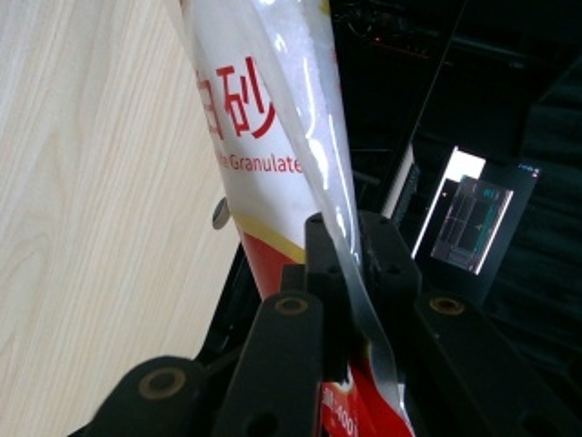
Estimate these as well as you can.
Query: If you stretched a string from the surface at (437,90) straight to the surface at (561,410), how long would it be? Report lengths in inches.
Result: around 68.8in
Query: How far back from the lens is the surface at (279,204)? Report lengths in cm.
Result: around 13.5cm
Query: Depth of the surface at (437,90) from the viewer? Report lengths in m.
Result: around 1.602m
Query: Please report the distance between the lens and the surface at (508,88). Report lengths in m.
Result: around 1.604m
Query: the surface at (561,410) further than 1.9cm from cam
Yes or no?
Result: yes
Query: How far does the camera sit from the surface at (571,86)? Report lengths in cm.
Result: around 156.5cm
